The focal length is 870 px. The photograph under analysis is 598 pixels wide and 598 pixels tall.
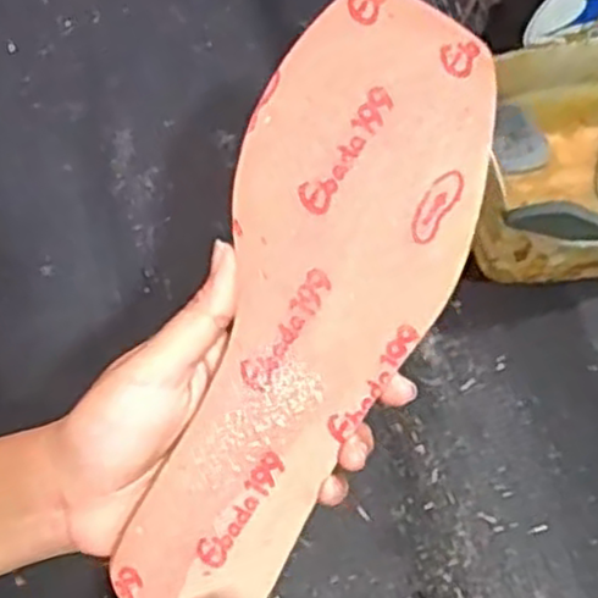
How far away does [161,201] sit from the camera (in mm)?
527

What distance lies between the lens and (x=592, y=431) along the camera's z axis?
51.6 cm

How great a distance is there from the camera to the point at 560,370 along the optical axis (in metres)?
0.533

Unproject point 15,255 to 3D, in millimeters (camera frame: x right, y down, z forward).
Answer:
(-167, -25, 493)

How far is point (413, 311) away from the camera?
319 millimetres

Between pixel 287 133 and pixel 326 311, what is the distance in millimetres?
65

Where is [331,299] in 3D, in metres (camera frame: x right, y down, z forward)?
(0.010, 0.001, 0.318)

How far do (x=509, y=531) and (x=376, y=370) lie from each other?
22.9 cm

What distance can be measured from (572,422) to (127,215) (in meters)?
0.285

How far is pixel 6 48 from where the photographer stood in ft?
1.831

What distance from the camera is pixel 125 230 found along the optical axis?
0.517 m

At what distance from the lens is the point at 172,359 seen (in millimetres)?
306

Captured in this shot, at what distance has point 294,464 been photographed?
0.317 m

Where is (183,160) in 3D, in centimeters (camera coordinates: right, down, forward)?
(-7.3, -8.4, 53.8)

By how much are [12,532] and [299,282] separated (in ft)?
0.478

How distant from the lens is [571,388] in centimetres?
52.7
